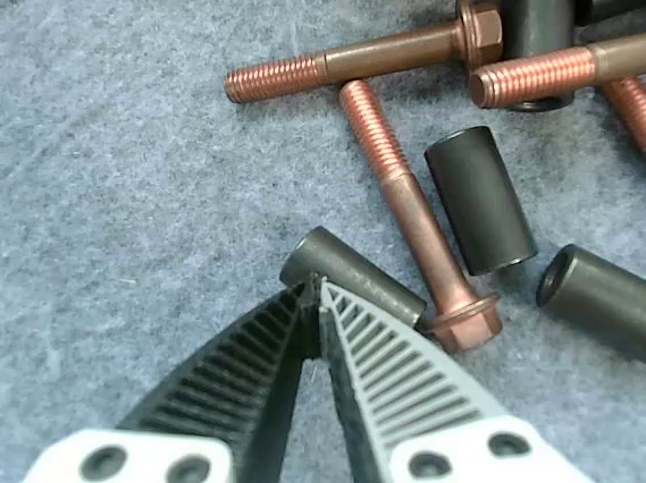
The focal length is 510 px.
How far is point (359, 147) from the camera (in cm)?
14.2
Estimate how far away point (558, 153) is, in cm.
13.6
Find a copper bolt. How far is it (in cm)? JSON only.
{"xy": [467, 321], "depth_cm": 12.0}
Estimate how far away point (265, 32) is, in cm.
14.9
